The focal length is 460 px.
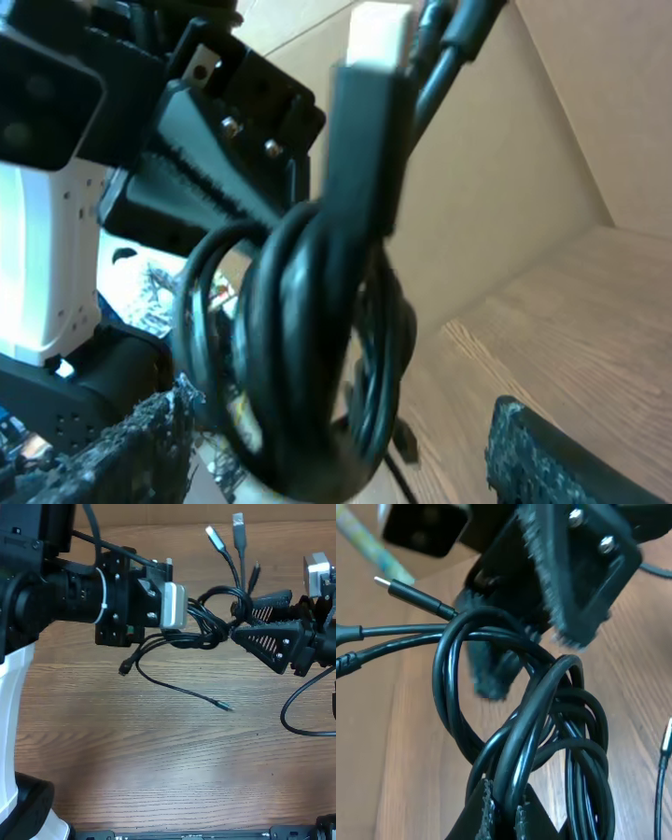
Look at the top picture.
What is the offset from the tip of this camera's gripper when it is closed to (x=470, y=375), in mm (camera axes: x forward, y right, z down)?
(704, 237, 185)

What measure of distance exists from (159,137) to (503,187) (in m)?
0.93

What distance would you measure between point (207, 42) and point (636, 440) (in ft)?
1.95

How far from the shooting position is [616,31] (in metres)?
0.63

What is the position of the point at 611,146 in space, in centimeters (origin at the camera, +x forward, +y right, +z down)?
(76.9, 47.7, -18.3)

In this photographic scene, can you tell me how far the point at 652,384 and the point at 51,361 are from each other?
65.4cm

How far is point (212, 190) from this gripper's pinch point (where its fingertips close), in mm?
96

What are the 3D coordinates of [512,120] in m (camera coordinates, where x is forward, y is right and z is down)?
(0.957, 0.379, -0.280)

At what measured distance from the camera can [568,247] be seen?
1000 millimetres

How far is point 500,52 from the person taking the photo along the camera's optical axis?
36.70 inches

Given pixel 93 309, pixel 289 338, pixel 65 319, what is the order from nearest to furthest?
1. pixel 289 338
2. pixel 65 319
3. pixel 93 309

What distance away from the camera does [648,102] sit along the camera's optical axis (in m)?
0.64

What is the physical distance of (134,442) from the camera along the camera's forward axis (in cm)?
7.1

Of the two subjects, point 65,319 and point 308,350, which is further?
point 65,319

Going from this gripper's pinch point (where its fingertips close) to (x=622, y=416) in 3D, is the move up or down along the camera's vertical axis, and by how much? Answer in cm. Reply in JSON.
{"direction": "down", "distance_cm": 16.8}

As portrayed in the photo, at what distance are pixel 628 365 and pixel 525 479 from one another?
2.166ft

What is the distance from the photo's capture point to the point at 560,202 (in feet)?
3.27

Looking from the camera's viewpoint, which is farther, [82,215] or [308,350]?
[82,215]

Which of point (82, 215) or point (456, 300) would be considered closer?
point (82, 215)

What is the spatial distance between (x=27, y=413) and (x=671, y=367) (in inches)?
27.18

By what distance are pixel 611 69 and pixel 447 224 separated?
42.2cm

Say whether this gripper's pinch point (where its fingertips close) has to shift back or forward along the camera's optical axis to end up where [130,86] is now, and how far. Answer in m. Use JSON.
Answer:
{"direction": "forward", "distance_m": 0.082}

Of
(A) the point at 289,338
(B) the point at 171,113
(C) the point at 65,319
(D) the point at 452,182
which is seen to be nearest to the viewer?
(A) the point at 289,338

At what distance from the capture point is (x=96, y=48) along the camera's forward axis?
0.17 metres

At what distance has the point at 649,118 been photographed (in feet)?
2.15

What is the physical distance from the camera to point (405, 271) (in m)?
1.00

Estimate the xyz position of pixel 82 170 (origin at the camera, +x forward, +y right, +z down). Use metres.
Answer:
(0.281, -0.156, -0.050)
